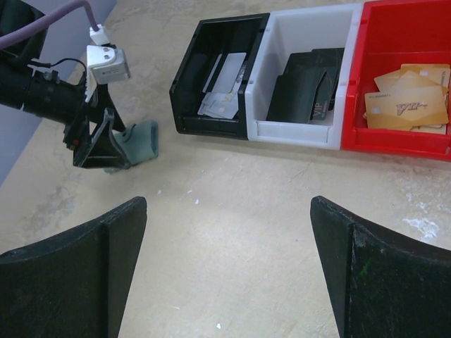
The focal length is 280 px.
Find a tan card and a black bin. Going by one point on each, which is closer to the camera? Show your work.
Tan card: at (414, 107), depth ≈ 33.6 cm
Black bin: at (224, 35), depth ≈ 45.0 cm
Depths: 33.6 < 45.0
Closer to the camera: tan card
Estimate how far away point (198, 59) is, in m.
0.441
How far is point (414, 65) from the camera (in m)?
0.359
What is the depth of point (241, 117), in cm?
37.1
